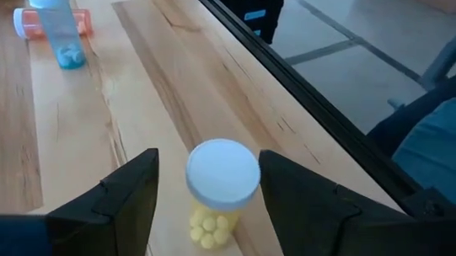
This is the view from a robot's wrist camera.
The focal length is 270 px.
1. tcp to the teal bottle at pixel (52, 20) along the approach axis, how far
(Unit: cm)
10.9 centimeters
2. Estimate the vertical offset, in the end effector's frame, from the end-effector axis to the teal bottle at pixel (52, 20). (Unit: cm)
Up: 5.3 centimeters
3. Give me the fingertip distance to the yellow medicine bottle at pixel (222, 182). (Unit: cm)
1.7 centimeters
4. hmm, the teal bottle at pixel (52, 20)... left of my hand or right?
Left
